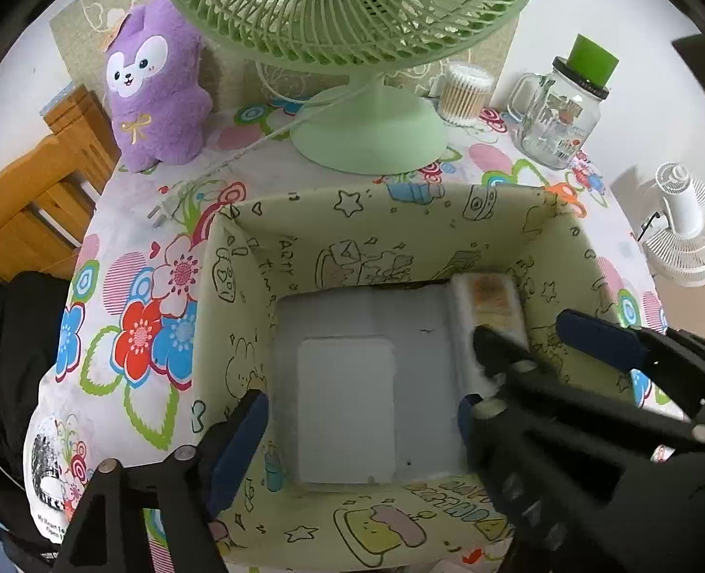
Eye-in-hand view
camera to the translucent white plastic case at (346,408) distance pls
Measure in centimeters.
14.3 centimeters.
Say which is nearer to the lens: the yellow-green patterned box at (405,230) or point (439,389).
The yellow-green patterned box at (405,230).
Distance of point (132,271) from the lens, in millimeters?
223 millimeters.
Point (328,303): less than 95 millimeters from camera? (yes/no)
No.
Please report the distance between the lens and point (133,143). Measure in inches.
9.3 inches.
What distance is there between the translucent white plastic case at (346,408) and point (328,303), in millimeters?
78 millimeters.
